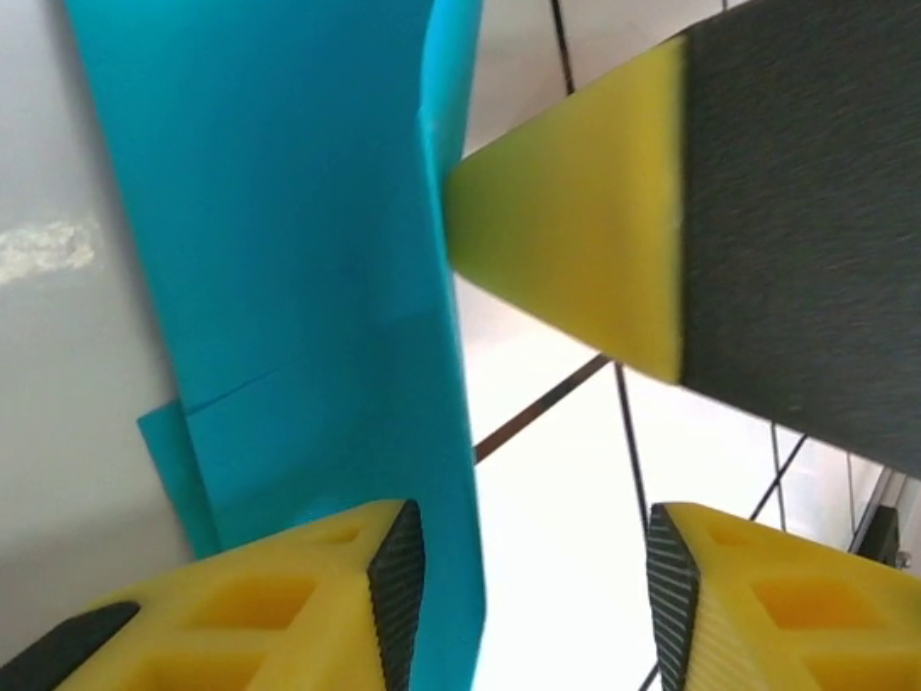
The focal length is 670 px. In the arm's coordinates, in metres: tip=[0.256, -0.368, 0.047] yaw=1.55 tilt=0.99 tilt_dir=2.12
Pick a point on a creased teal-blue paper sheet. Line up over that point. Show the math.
Creased teal-blue paper sheet: pixel (275, 29)
Going straight down, the gripper lands at: (365, 485)
Gap right in the picture ≈ -0.022 m
Gap up in the picture ≈ 0.071 m
Picture right, in the arm's axes = (cos(yaw), sin(yaw)) = (cos(1.55), sin(1.55)) = (0.021, 1.000)
Picture up, in the arm's axes = (-sin(yaw), cos(yaw)) = (-1.000, 0.021)
Move = gap right * picture right + gap up * picture up = -0.022 * (0.021, 1.000) + 0.071 * (-1.000, 0.021) = (-0.071, -0.021) m
Goal = tip + move = (0.256, -0.368) + (-0.071, -0.021) = (0.185, -0.389) m
Length of the move = sqrt((-0.071)^2 + (-0.021)^2) = 0.074 m
Already lined up (within 0.02 m)? 0.074 >= 0.02, so no
